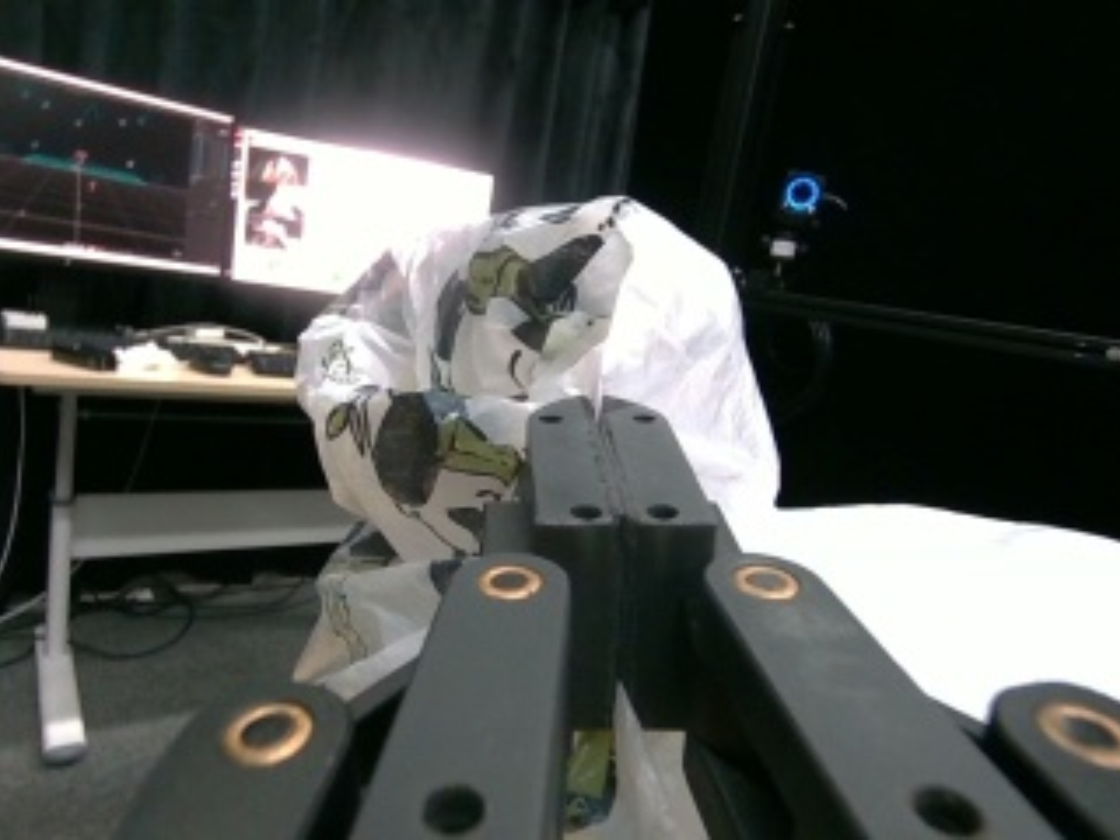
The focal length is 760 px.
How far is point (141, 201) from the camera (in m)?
1.534
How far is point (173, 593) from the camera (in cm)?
197.1
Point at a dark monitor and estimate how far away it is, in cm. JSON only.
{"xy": [36, 162], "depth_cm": 141.4}
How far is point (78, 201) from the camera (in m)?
1.469
